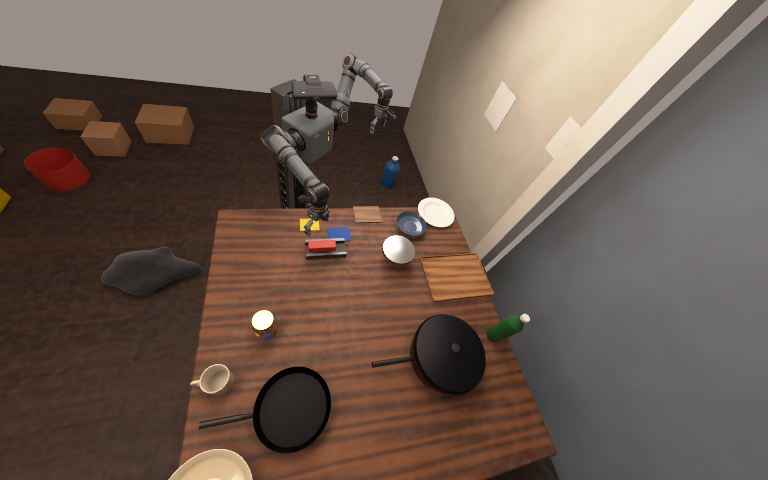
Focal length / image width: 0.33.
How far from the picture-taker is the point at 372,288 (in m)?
1.351

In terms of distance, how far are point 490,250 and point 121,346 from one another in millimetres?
2523

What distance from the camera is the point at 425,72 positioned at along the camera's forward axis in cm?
304.0

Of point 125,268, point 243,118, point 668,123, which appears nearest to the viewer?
point 668,123

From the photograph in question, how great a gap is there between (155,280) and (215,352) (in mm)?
1226

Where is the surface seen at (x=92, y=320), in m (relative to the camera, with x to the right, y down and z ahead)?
(-1.852, 0.511, 1.750)

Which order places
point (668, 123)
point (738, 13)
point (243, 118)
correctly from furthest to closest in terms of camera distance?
point (243, 118), point (668, 123), point (738, 13)

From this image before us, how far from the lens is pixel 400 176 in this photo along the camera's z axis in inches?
125.07

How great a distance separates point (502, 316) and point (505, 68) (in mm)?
1852

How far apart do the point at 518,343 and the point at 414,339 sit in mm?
1369

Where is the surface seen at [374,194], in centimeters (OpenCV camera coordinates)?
(-10.1, -48.3, 292.3)

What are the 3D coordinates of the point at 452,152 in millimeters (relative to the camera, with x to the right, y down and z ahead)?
(643, -821, 2586)

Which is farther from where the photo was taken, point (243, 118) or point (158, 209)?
point (243, 118)

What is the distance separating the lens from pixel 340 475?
3.061 feet

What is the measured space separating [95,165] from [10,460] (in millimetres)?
2122

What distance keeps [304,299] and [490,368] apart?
902mm

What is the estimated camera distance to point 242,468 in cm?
87.3

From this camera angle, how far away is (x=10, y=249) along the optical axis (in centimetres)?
187.7

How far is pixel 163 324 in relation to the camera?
5.980ft

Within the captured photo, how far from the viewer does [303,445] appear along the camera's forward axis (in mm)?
930

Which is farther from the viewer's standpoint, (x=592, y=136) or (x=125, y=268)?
(x=125, y=268)

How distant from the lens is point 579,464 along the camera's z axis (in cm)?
167.4
